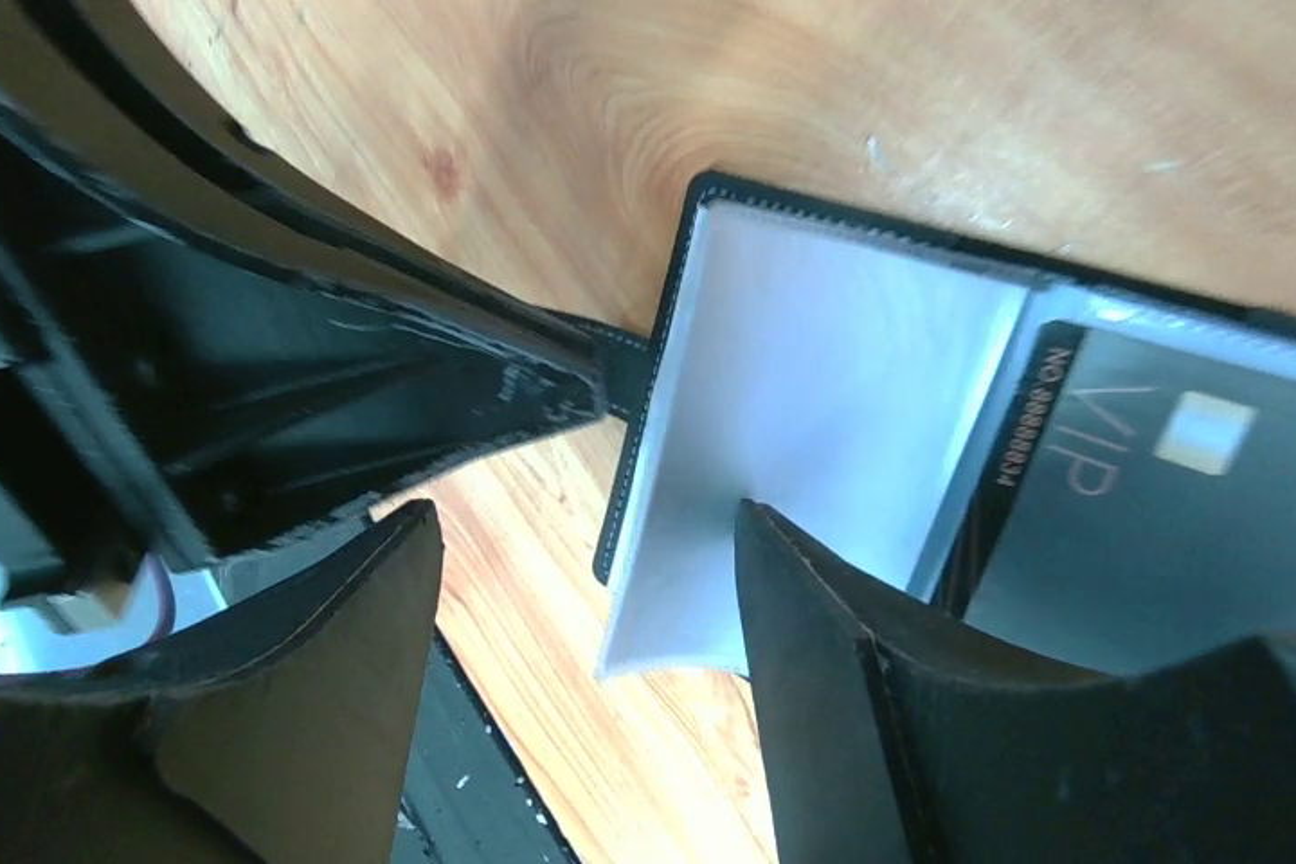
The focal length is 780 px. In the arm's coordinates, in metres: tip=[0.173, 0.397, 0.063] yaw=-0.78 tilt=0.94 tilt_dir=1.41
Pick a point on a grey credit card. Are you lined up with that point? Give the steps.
Grey credit card: pixel (1158, 539)
Going straight down, the gripper lands at: (691, 476)
Gap right in the picture: about 0.092 m
Gap up in the picture: about 0.005 m (measured in the arm's xy plane; from this camera angle, the point appears below the landing spot)
Picture right, in the arm's axes = (cos(yaw), sin(yaw)) = (cos(-0.78), sin(-0.78)) = (0.711, -0.703)
Picture up, in the arm's axes = (-sin(yaw), cos(yaw)) = (0.703, 0.711)
Move = gap right * picture right + gap up * picture up = 0.092 * (0.711, -0.703) + 0.005 * (0.703, 0.711) = (0.069, -0.061) m
New position = tip + move = (0.173, 0.397) + (0.069, -0.061) = (0.242, 0.336) m
Length of the move = sqrt(0.069^2 + (-0.061)^2) = 0.092 m
Lined up (within 0.02 m)? 0.092 >= 0.02, so no
